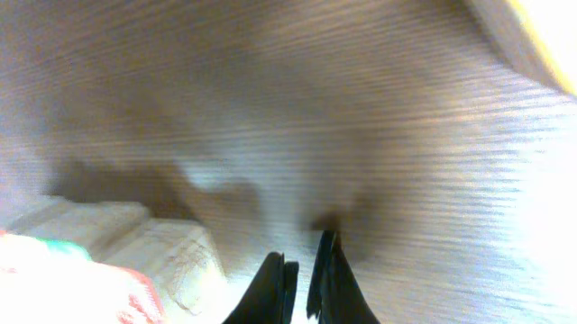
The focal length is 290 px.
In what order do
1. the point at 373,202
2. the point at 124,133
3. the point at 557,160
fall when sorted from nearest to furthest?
1. the point at 557,160
2. the point at 373,202
3. the point at 124,133

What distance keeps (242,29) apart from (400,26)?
0.041m

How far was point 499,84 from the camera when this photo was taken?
6.2 cm

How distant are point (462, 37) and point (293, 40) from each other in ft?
0.127

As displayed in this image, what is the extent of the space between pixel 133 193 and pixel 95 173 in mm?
24

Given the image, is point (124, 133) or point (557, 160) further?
point (124, 133)

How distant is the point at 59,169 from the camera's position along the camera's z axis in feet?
0.483

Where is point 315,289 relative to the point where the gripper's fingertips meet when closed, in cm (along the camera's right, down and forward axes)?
(1.0, 0.8, 0.3)

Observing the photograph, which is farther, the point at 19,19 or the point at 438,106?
the point at 19,19

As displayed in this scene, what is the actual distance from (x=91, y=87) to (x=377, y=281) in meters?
0.128

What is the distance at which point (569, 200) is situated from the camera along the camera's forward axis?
65mm

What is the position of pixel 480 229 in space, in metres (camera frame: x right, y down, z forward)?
(0.050, 0.018, 0.075)

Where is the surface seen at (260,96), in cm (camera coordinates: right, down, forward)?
(-0.8, -1.9, 8.6)

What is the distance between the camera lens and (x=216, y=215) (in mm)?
112

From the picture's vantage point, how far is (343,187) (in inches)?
3.40

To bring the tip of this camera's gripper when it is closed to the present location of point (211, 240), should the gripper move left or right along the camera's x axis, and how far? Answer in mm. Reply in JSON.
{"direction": "left", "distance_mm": 30}

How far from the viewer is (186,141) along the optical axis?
10.5cm

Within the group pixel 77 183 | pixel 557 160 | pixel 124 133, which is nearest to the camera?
pixel 557 160

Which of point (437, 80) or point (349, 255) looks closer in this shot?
point (437, 80)

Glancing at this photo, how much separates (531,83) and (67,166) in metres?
0.180

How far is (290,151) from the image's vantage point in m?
0.089

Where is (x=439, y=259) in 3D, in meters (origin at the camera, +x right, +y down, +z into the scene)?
(0.044, 0.028, 0.083)

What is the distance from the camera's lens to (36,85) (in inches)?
5.06

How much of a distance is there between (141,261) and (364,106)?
90mm

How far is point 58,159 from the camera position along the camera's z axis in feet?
0.472

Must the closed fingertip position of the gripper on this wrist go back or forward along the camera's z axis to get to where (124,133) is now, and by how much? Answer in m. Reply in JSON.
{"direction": "forward", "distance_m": 0.022}

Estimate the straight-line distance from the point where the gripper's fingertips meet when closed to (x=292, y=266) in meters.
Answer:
0.009
